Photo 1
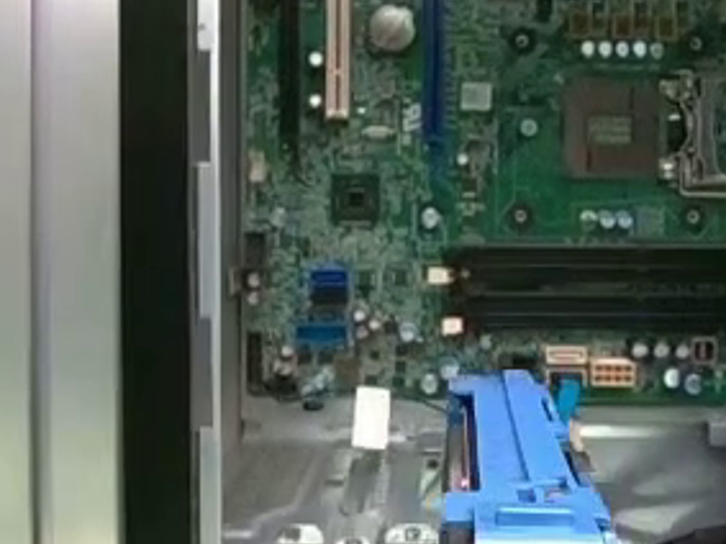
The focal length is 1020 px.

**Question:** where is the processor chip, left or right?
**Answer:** Right

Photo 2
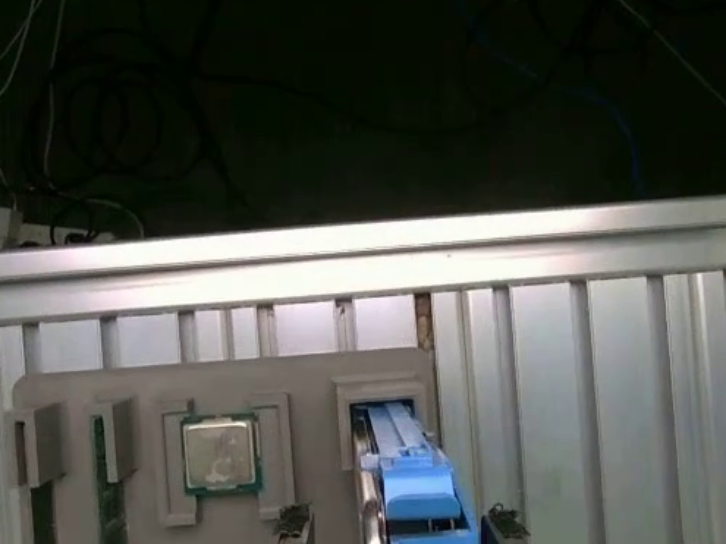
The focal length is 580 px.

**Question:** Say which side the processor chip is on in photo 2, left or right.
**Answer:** Left

